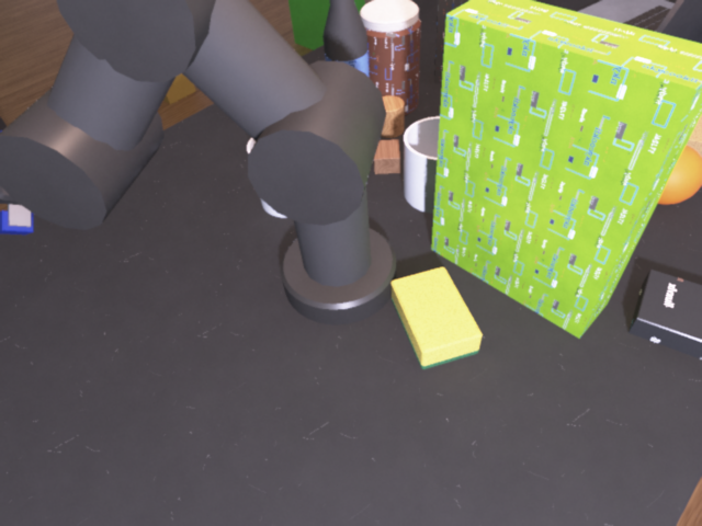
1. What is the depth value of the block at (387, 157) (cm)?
68.2
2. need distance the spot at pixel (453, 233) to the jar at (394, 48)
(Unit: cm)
30.6
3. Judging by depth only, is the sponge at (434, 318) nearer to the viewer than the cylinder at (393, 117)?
yes
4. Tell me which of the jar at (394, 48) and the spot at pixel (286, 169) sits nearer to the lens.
spot at pixel (286, 169)
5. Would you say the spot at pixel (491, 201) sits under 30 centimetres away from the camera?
no
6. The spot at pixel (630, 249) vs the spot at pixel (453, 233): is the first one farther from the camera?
no
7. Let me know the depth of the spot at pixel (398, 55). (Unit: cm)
70.6
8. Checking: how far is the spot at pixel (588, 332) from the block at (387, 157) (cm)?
33.2
